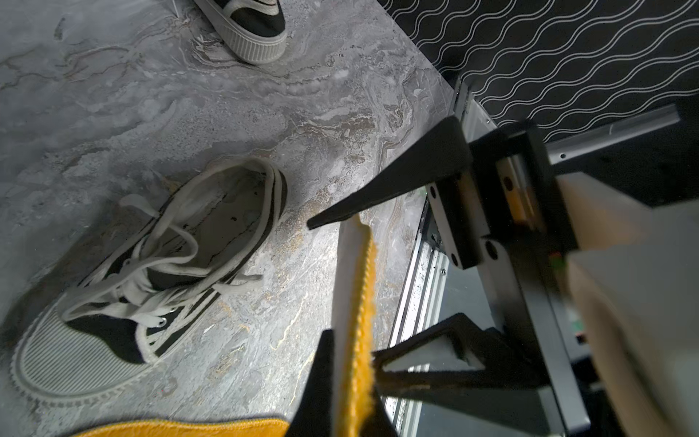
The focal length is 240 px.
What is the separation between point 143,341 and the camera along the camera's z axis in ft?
0.632

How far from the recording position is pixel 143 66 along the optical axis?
252 mm

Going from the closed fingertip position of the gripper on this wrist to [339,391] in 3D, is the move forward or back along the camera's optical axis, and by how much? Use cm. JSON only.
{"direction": "back", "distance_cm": 3.1}

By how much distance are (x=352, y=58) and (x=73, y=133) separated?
360mm

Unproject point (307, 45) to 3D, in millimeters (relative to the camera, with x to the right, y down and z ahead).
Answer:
(-54, -223, 362)

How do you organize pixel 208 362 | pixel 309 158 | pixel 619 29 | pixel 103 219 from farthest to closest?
pixel 619 29 > pixel 309 158 > pixel 208 362 > pixel 103 219

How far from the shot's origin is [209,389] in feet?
0.797

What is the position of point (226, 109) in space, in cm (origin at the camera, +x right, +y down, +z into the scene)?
(-13.8, -10.7, 29.0)

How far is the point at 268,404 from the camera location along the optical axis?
0.878 ft

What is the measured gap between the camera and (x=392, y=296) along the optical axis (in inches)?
14.87

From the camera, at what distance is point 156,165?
247 mm

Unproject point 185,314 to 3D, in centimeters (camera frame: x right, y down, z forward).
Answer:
(-13.3, 8.5, 20.5)

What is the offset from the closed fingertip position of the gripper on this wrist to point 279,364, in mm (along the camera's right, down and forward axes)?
(-74, 118, 184)

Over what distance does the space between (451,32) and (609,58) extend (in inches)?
10.63

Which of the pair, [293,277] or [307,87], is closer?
[293,277]

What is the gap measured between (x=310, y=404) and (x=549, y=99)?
2.229 feet

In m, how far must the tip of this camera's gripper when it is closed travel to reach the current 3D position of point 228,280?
0.158

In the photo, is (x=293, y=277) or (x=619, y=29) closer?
(x=293, y=277)

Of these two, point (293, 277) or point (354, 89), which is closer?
point (293, 277)

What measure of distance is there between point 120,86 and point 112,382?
246 mm

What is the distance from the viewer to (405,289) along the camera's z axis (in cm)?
39.0

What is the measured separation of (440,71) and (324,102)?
33.5cm

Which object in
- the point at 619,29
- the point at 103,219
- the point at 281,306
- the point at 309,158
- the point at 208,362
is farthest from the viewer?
the point at 619,29

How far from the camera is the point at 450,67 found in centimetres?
54.1

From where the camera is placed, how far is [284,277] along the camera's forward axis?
0.296 m

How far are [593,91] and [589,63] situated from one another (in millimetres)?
58

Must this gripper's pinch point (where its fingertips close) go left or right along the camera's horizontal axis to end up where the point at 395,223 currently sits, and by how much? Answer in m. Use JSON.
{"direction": "right", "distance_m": 0.084}
